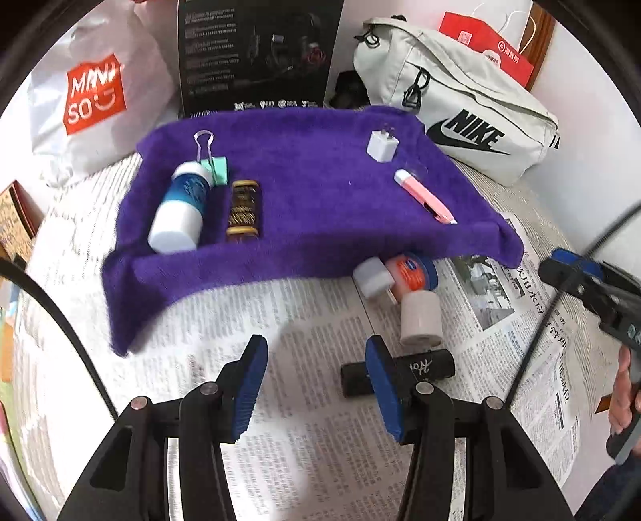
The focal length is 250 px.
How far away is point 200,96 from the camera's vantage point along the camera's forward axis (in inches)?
9.44

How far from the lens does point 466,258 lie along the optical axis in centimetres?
20.9

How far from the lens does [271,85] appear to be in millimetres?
261

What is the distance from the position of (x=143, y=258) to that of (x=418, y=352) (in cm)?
19.2

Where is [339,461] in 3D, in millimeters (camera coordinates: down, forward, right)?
(107, 114, 13)

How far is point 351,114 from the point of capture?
26.2 cm

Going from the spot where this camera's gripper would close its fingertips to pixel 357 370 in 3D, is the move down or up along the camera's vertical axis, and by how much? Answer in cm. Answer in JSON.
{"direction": "down", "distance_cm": 1.9}

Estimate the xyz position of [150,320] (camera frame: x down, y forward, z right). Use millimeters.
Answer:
(29, 140, -115)

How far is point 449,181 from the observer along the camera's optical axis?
9.41 inches

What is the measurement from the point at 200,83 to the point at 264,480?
411mm

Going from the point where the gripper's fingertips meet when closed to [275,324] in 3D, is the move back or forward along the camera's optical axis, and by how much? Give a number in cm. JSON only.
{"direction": "forward", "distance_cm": 2.4}

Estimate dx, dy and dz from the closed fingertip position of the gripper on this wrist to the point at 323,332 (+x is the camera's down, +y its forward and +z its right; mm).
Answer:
(0, 27, 4)

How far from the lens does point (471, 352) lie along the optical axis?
0.161 m

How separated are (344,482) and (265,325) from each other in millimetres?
112

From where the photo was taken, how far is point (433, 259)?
19.7cm

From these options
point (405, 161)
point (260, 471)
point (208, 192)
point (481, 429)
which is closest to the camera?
point (481, 429)

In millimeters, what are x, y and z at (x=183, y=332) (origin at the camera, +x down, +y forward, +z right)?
(35, 142, -88)

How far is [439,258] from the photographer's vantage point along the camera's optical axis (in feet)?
0.655

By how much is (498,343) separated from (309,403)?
16.8 centimetres

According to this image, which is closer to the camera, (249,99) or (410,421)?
(410,421)

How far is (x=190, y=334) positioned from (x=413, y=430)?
5.44 inches

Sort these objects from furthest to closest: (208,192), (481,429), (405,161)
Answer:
1. (405,161)
2. (208,192)
3. (481,429)

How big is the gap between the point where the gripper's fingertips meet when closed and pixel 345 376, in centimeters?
2.8

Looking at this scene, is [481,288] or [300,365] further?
[481,288]

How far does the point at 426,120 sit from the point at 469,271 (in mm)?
229

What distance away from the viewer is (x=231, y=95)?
0.839ft

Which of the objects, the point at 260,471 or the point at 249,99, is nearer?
the point at 260,471
